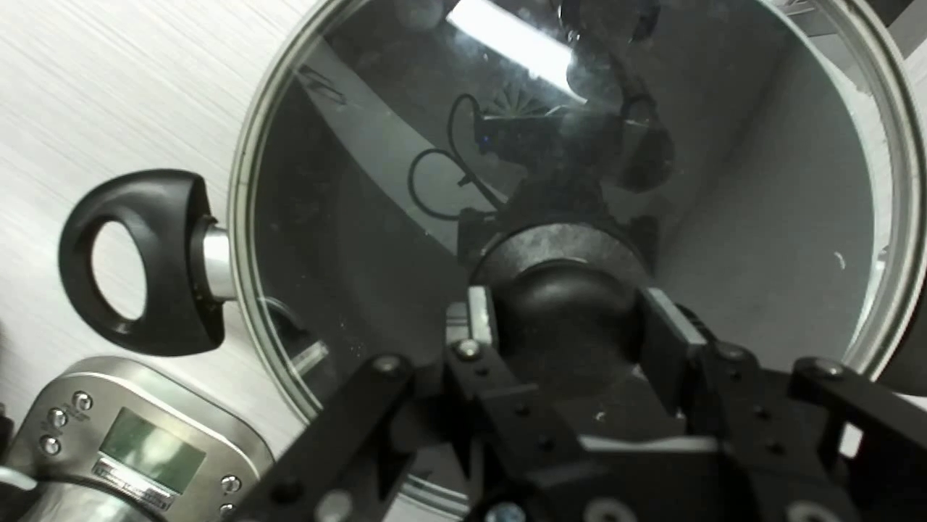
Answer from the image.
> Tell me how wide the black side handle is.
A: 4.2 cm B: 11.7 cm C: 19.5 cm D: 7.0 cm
D
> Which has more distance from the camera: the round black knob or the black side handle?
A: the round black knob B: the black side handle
B
